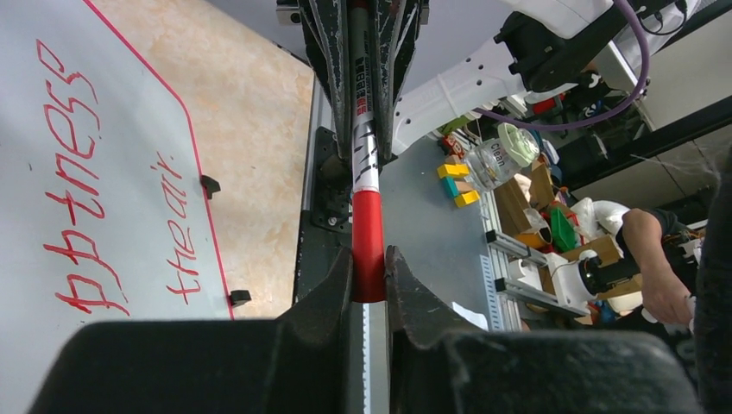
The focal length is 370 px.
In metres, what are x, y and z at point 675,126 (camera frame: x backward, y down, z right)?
(-3.373, -0.741, 2.779)

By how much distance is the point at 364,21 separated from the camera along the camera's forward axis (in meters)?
0.151

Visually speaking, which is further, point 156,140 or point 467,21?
point 467,21

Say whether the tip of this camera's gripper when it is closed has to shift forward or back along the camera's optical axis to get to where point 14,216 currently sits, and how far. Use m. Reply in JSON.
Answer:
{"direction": "forward", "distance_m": 0.032}

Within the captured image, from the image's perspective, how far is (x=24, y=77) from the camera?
21.6cm

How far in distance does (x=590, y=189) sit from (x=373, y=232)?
15.441ft

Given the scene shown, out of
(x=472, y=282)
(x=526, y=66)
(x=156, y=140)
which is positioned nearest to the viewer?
(x=156, y=140)

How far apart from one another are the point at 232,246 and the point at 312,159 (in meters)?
0.223

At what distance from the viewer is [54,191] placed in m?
0.211

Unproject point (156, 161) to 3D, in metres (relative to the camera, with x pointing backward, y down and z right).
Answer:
(-0.351, -0.043, -0.204)

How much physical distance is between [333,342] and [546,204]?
2.889 m

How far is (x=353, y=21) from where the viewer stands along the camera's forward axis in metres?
0.151

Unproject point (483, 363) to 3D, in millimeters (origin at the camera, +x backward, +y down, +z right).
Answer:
(-33, 14, 10)

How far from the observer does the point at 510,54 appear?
449 mm

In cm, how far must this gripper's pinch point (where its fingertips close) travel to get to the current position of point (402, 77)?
9.2

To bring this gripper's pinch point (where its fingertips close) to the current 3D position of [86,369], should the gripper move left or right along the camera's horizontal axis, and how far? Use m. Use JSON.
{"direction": "left", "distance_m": 0.026}

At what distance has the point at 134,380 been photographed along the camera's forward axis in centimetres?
3.3

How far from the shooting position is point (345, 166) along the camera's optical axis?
1.916 feet

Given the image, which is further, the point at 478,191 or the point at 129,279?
the point at 478,191

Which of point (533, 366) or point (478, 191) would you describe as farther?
point (478, 191)

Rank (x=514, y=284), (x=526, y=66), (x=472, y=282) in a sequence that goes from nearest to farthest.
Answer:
1. (x=526, y=66)
2. (x=472, y=282)
3. (x=514, y=284)

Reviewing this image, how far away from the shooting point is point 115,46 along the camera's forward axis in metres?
0.339

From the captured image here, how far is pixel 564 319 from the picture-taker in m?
1.030

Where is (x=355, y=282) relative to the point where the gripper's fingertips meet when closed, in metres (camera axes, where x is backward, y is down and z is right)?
(0.016, 0.008, -0.006)

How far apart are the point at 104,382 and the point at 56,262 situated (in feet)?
0.723

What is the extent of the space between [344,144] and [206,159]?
0.410 metres

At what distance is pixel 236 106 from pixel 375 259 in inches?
20.41
